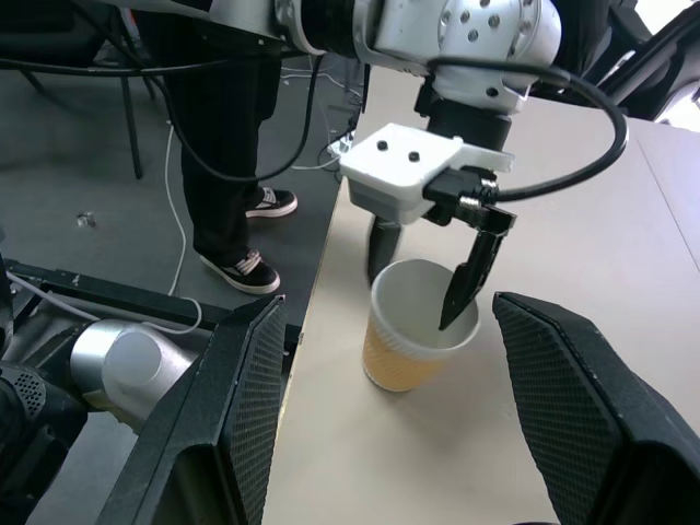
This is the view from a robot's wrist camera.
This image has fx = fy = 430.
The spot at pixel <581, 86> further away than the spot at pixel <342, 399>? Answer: No.
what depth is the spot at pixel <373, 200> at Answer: Its depth is about 21.9 centimeters.
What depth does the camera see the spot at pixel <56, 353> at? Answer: 37.1 centimeters or so.
